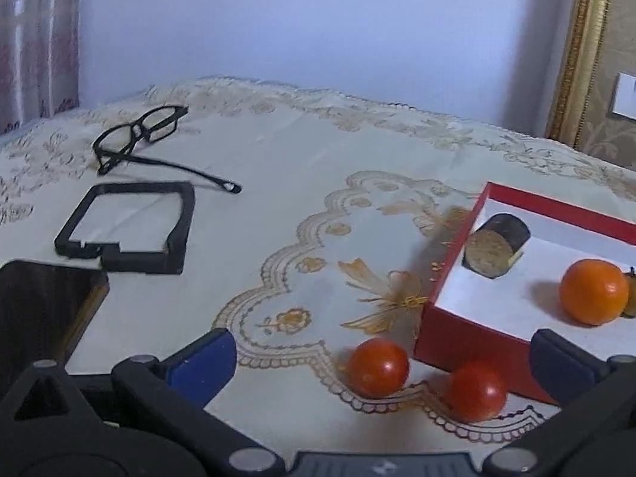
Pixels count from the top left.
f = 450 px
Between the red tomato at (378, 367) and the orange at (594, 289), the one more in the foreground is the red tomato.
